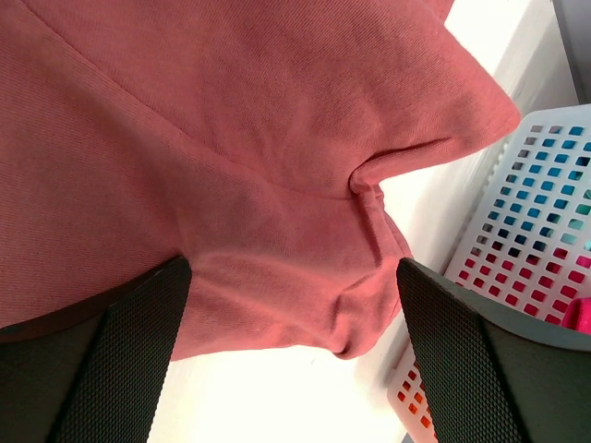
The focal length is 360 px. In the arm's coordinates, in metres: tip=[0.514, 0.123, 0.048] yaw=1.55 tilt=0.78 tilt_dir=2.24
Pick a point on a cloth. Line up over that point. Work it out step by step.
Cloth: pixel (277, 231)
Spot straight below the gripper: (287, 262)
Gap right in the picture ~ -0.003 m
Gap up in the picture ~ 0.015 m
Picture right, in the arm's axes = (cos(yaw), sin(yaw)) = (cos(1.55), sin(1.55)) = (0.021, 1.000)
Picture up, in the arm's axes = (-sin(yaw), cos(yaw)) = (-1.000, 0.021)
Move = gap right * picture right + gap up * picture up = -0.003 * (0.021, 1.000) + 0.015 * (-1.000, 0.021) = (-0.015, -0.003) m
Goal = tip + move = (0.514, 0.123) + (-0.015, -0.003) = (0.499, 0.120) m
Length of the move = sqrt((-0.015)**2 + (-0.003)**2) = 0.015 m
Lined up already (within 0.02 m)? 0.015 < 0.02, so yes
